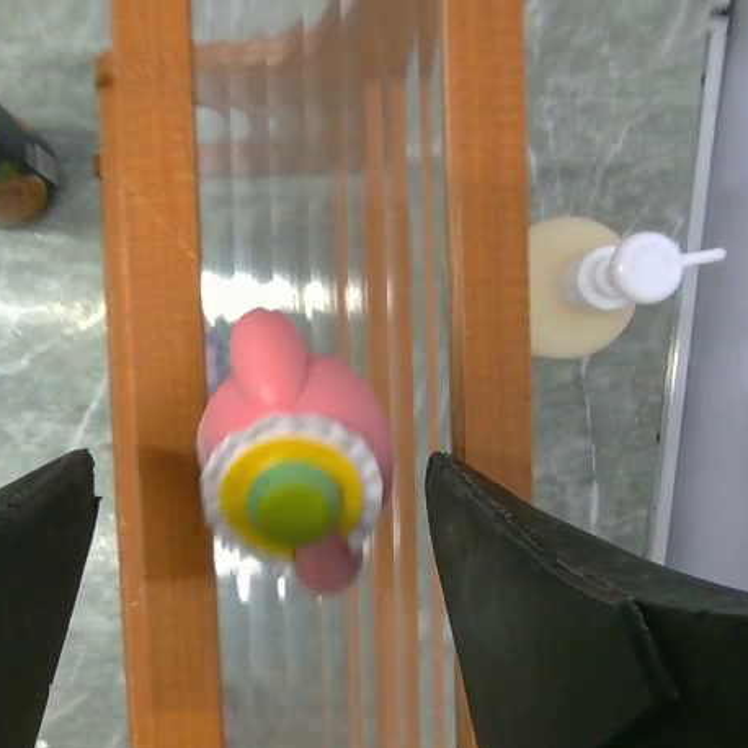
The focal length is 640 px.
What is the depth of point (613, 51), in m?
0.444
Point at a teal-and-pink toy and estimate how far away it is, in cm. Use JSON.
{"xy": [293, 433], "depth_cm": 11.1}
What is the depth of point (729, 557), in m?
0.439
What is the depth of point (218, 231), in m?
0.171
